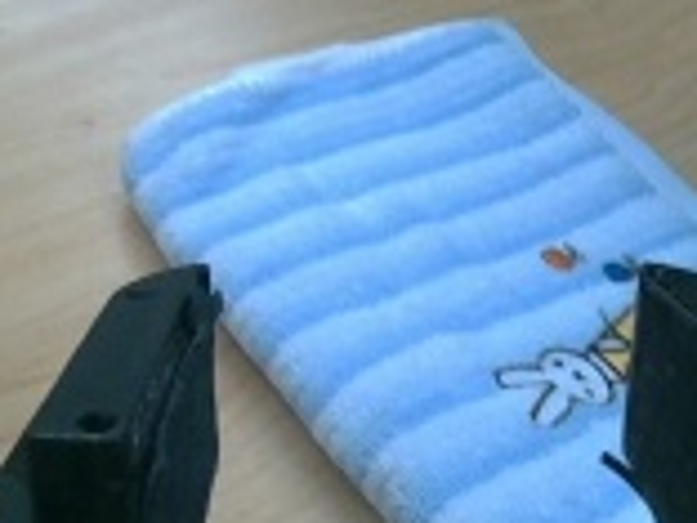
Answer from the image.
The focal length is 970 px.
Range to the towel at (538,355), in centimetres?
23.5 centimetres or so.
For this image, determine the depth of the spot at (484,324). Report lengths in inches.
Depth: 9.4 inches.
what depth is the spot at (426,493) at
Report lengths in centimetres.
I'd estimate 19.9 centimetres.
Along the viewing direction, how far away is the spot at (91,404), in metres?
It's roughly 0.074 metres from the lens.
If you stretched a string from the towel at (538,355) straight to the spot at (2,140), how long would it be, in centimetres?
Best guess: 17.6 centimetres.
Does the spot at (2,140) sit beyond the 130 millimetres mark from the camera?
yes
